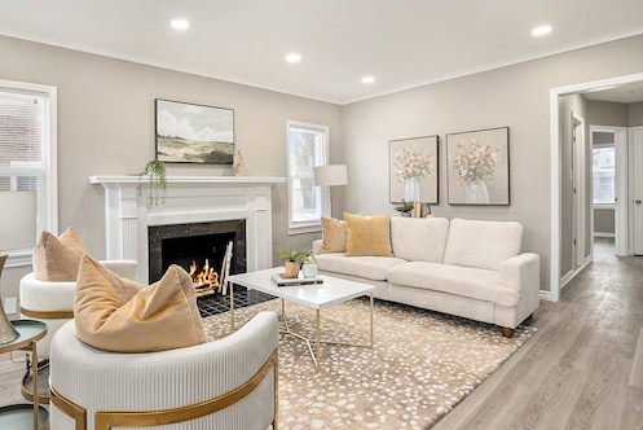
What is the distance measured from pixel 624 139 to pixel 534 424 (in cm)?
666

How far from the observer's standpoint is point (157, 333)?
127cm

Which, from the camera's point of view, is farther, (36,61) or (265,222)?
(265,222)

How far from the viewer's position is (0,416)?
1927mm

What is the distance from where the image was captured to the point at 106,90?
144 inches

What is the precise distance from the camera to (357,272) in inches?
168

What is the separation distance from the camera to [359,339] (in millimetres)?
3239

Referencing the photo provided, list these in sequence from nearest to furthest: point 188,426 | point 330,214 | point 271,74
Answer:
point 188,426
point 271,74
point 330,214

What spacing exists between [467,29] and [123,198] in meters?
3.50

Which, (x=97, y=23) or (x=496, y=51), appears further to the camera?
(x=496, y=51)

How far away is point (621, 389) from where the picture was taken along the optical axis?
255cm

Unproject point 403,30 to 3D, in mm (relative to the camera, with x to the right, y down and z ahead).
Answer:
(702, -1616, 3475)

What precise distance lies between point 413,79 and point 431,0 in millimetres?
2191

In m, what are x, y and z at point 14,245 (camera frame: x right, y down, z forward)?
(-1.41, 0.14, 1.70)

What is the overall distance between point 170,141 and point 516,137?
12.4ft

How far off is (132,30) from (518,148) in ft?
13.2

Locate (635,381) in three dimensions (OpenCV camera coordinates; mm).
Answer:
(1934, 1026, 2645)

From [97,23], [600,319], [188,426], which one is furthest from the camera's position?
[600,319]

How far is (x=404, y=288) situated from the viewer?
12.9ft

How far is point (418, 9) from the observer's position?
3063 millimetres

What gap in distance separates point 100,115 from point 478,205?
166 inches

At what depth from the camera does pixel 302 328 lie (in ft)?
11.3

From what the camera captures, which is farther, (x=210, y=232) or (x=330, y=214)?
(x=330, y=214)
